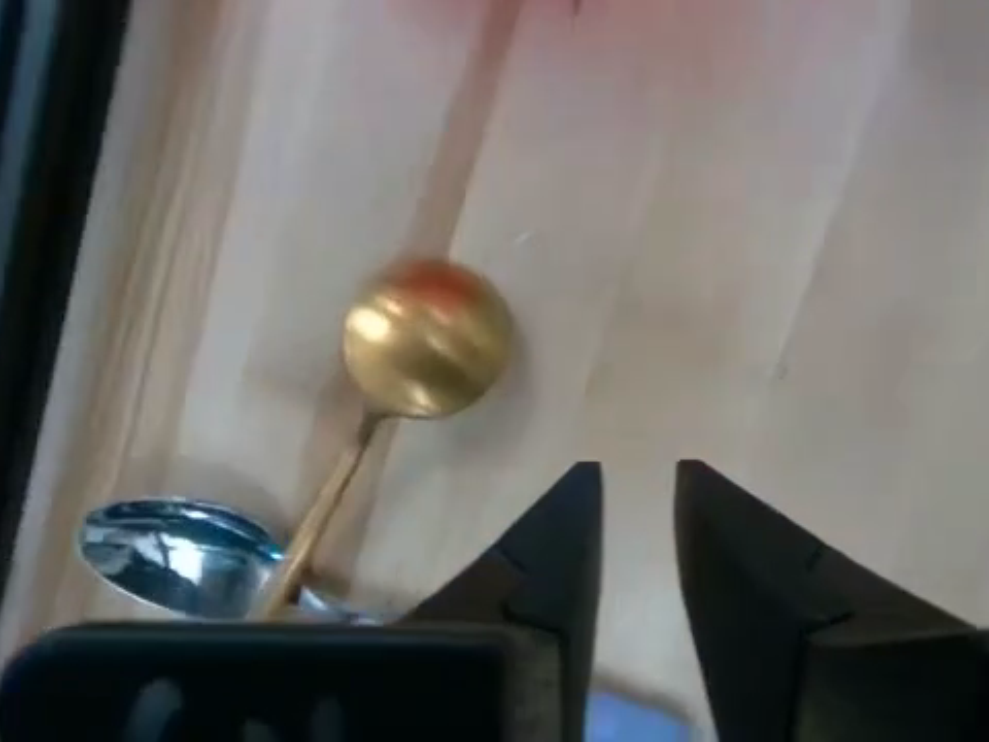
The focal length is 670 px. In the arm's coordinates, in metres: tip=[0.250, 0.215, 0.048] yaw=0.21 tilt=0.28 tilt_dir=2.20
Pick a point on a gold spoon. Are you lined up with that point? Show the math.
Gold spoon: at (427, 339)
Where the gripper would land: (654, 432)
Gap right in the picture ≈ -0.054 m
Gap up in the picture ≈ 0.024 m
Picture right, in the arm's axes = (cos(yaw), sin(yaw)) = (cos(0.21), sin(0.21)) = (0.978, 0.208)
Picture up, in the arm's axes = (-sin(yaw), cos(yaw)) = (-0.208, 0.978)
Move = gap right * picture right + gap up * picture up = -0.054 * (0.978, 0.208) + 0.024 * (-0.208, 0.978) = (-0.058, 0.012) m
Goal = tip + move = (0.250, 0.215) + (-0.058, 0.012) = (0.192, 0.227) m
Distance to move = sqrt((-0.058)^2 + 0.012^2) = 0.059 m
Lined up (within 0.02 m)? 0.059 >= 0.02, so no
